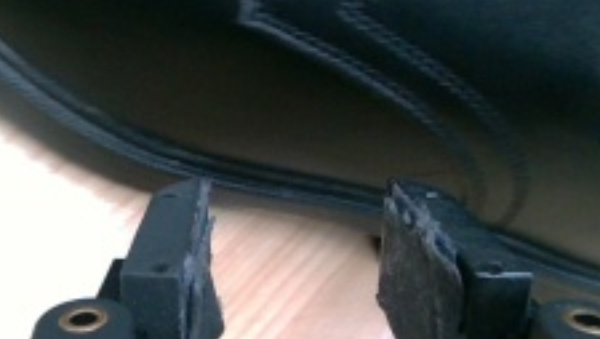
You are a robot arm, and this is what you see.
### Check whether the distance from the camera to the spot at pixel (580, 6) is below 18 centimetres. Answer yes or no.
Yes.

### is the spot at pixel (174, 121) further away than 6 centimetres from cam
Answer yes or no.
Yes.

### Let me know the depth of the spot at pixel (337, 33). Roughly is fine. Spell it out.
Twelve centimetres.

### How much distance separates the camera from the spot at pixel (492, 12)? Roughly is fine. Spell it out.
Twelve centimetres.

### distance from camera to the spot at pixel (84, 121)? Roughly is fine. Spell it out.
Fourteen centimetres.

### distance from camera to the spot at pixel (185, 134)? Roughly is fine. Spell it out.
Fourteen centimetres.

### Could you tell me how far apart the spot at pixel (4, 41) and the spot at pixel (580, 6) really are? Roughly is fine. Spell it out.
Twelve centimetres.

